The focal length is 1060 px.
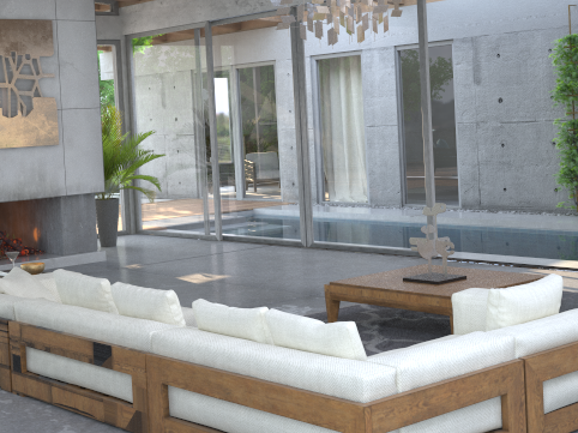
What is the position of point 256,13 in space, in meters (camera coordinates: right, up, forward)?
(-0.38, 2.38, 12.41)

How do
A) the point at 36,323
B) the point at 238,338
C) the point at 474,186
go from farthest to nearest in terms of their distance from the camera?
1. the point at 474,186
2. the point at 36,323
3. the point at 238,338

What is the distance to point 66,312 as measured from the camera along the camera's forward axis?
563 cm

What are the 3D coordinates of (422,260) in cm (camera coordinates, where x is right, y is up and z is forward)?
(131, -43, 1078)

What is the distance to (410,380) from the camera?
4.22 m

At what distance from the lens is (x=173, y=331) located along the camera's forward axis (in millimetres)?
4965

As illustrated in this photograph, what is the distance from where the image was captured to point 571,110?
1420 cm

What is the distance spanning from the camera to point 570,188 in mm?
14319

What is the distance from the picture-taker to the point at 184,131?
13593 mm

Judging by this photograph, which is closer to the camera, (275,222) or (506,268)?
(506,268)

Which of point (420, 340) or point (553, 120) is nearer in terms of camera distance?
point (420, 340)

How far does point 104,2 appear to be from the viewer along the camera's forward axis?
14.1 metres

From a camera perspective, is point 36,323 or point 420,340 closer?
point 36,323

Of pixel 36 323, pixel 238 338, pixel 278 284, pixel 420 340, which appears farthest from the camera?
pixel 278 284

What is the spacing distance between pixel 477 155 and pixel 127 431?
1103 centimetres

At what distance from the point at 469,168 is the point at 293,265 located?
18.4 feet

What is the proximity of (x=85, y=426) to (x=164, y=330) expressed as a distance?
75 cm

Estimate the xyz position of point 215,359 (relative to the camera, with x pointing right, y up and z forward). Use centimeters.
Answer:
(-32, -62, 467)

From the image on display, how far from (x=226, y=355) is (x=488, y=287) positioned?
2.78 meters

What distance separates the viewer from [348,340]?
4337 mm

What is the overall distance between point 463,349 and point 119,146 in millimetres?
8907

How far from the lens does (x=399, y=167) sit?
36.6ft

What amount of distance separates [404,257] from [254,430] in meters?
6.82
